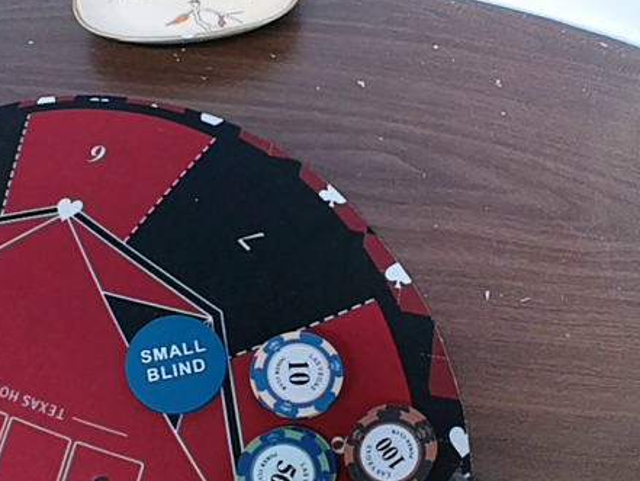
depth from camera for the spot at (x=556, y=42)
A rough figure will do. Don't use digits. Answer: forty-one centimetres
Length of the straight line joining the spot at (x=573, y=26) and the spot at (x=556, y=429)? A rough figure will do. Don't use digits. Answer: forty centimetres
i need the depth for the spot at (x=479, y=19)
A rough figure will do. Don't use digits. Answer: forty-one centimetres
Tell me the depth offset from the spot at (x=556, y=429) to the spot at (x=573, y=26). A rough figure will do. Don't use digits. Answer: twenty-one centimetres
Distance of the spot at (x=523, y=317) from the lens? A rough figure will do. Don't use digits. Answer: twenty-five centimetres
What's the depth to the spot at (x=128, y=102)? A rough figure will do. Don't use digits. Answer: thirty-one centimetres
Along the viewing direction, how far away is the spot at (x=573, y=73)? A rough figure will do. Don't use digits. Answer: thirty-eight centimetres
